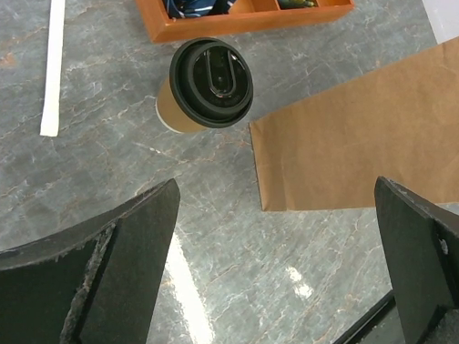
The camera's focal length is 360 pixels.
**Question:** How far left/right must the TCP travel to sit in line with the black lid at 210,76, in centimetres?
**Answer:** It's 6.2 centimetres to the left.

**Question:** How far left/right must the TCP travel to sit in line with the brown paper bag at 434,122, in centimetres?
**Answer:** It's 12.0 centimetres to the right.

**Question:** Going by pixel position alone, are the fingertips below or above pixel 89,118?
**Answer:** In the image, the fingertips are below pixel 89,118.

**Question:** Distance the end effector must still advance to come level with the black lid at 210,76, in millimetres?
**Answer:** Something like 179 millimetres.

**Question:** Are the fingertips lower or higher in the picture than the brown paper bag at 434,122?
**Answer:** In the picture, the fingertips appear lower than the brown paper bag at 434,122.

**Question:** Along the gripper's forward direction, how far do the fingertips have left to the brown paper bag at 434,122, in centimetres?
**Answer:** 10.3 centimetres.

